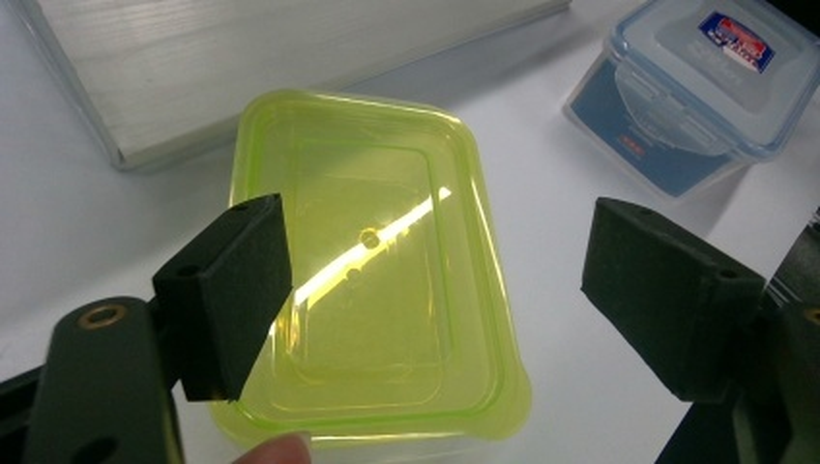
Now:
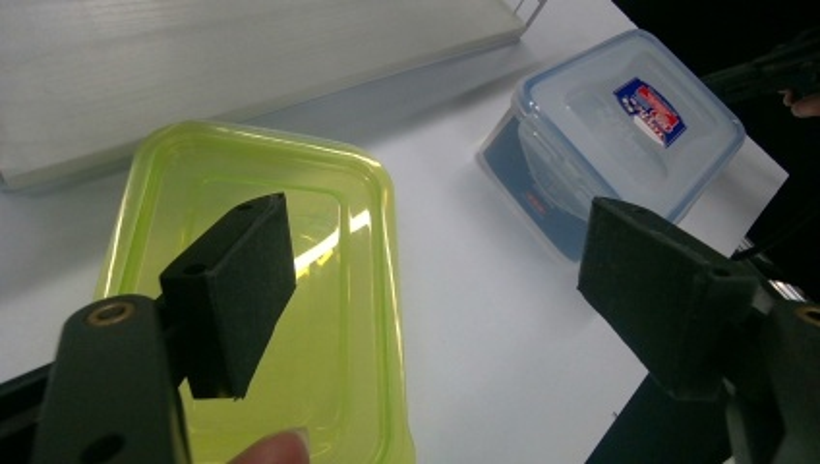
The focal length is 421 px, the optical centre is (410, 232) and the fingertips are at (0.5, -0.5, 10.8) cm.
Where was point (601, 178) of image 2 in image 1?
[707, 106]
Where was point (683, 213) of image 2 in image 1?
[790, 133]
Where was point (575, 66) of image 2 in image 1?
[656, 8]
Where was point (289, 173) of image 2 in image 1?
[379, 134]
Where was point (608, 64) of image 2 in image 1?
[686, 2]
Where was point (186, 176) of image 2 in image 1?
[287, 142]
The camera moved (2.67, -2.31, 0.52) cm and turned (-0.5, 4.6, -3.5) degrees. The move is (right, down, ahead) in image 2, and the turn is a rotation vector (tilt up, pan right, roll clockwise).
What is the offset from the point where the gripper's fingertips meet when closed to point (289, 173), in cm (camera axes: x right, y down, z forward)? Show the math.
In image 1: (379, 134)
Lens distortion: small
Without the rotation = (379, 134) rotated by (0.5, -4.6, 3.5) degrees = (351, 126)
Disparity in x = 351 − 289 = 62 px
Pixels from centre = 351 − 410 = -59 px
Depth = (focal length × move right − pixels from centre × move ahead) ÷ disparity = (421 × 2.67 − (-59) × 0.52) ÷ 62 = (1124.07 − (-30.68)) ÷ 62 = 1154.75 ÷ 62 = 18.6 cm
Right of the camera = (x − centre x) × depth ÷ focal length = (289 − 410) × 18.6 ÷ 421 = -5.3 cm
Down from the camera = (y − centre y) × depth ÷ focal length = (173 − 232) × 18.6 ÷ 421 = -2.6 cm
From the fingertips = (right, down, depth) − fingertips = (-5.3, -2.6, 18.6) − (0.5, -0.5, 10.8) = (-5.8, -2.1, 7.8) cm
Between the fingers? no
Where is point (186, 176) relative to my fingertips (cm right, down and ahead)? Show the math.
In image 1: (287, 142)
Lens distortion: small
Without the rotation = (287, 142) rotated by (0.5, -4.6, 3.5) degrees = (255, 127)
Disparity in x = 255 − 186 = 69 px
Pixels from centre = 255 − 410 = -155 px
Depth = (focal length × move right − pixels from centre × move ahead) ÷ disparity = (421 × 2.67 − (-155) × 0.52) ÷ 69 = (1124.07 − (-80.6)) ÷ 69 = 1204.67 ÷ 69 = 17.5 cm
Right of the camera = (x − centre x) × depth ÷ focal length = (186 − 410) × 17.5 ÷ 421 = -9.3 cm
Down from the camera = (y − centre y) × depth ÷ focal length = (176 − 232) × 17.5 ÷ 421 = -2.3 cm
From the fingertips = (right, down, depth) − fingertips = (-9.3, -2.3, 17.5) − (0.5, -0.5, 10.8) = (-9.8, -1.8, 6.7) cm
Between the fingers? no
